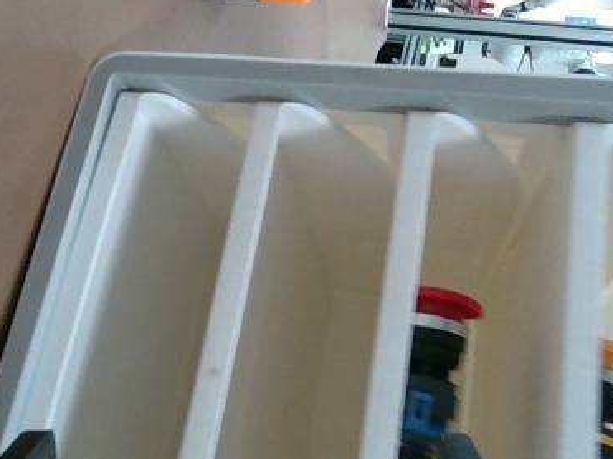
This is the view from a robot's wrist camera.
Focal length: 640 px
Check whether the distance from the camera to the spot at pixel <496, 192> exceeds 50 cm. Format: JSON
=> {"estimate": false}
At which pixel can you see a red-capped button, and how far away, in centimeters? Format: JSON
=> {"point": [438, 355], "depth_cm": 26.3}
